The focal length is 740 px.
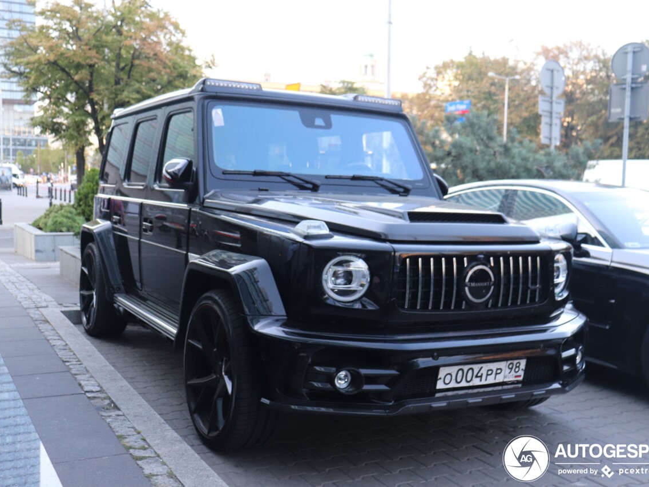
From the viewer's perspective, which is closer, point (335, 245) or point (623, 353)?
point (335, 245)

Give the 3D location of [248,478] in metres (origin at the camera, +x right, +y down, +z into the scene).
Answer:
(-0.38, 1.18, 3.70)

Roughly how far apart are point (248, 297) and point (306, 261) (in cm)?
37

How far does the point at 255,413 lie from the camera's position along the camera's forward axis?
3645 millimetres

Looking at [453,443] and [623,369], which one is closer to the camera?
[453,443]

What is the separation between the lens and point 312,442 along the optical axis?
425 cm

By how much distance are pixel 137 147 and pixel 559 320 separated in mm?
3593

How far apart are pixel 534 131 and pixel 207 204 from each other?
44702 millimetres

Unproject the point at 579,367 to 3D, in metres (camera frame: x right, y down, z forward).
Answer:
(1.39, 0.68, 4.04)

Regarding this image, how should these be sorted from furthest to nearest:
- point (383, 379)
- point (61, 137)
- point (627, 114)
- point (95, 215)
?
point (61, 137), point (627, 114), point (95, 215), point (383, 379)

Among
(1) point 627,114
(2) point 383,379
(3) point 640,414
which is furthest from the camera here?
(1) point 627,114

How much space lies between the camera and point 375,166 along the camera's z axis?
199 inches

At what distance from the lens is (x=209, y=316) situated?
3962 millimetres

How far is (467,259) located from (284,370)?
40.8 inches

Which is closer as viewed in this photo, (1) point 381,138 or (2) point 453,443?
(2) point 453,443

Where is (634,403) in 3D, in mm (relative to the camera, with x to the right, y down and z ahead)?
(2189, 1129, 5234)

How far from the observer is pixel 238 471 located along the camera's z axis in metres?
3.79

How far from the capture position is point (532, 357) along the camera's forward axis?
12.3 ft

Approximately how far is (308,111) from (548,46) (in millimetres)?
39300

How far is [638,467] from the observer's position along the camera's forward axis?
3989 mm

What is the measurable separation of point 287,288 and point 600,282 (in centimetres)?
291

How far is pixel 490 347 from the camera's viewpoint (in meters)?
3.57

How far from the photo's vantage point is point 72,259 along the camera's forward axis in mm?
10349
